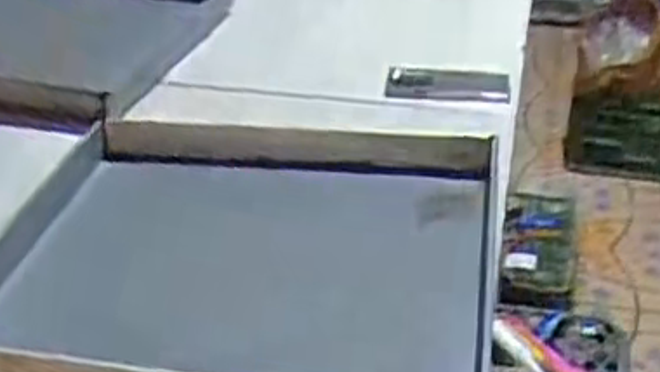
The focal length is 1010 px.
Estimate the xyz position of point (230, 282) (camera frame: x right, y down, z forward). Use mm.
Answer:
(-142, 137, 1421)

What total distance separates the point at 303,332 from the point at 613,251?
4.595 ft

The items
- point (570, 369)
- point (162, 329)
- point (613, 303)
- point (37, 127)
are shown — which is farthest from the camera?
point (613, 303)

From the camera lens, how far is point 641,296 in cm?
253.8

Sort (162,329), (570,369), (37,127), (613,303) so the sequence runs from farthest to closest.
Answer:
(613,303), (162,329), (37,127), (570,369)

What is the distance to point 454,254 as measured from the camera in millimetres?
1348

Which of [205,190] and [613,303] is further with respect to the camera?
[613,303]

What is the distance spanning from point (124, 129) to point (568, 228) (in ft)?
5.595

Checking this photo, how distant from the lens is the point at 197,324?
150.9 centimetres

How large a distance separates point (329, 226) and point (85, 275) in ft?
1.230

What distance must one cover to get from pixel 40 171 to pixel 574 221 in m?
1.646

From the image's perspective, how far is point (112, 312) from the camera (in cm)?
148.7

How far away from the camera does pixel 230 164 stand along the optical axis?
1166 mm

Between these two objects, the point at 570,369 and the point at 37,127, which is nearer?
the point at 570,369

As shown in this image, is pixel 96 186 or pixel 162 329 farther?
pixel 162 329

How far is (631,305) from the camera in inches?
99.96

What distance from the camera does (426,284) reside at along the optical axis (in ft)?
4.659

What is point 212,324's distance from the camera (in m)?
1.512

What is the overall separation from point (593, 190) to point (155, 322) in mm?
1717

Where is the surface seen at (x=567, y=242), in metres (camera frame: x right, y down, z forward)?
(0.607, 0.146, 2.596)

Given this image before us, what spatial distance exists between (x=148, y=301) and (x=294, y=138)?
1.525ft

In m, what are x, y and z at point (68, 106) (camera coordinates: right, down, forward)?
(-0.323, -0.097, 1.238)

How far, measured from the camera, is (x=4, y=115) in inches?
48.83
